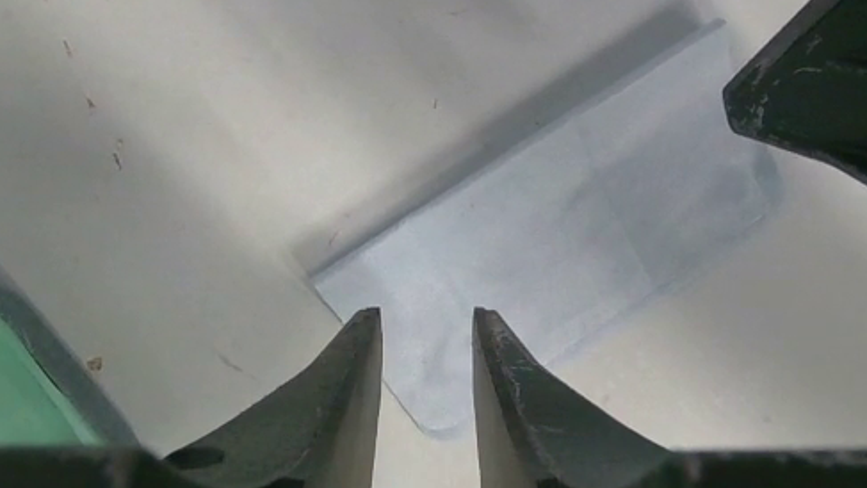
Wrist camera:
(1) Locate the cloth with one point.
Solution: (570, 223)
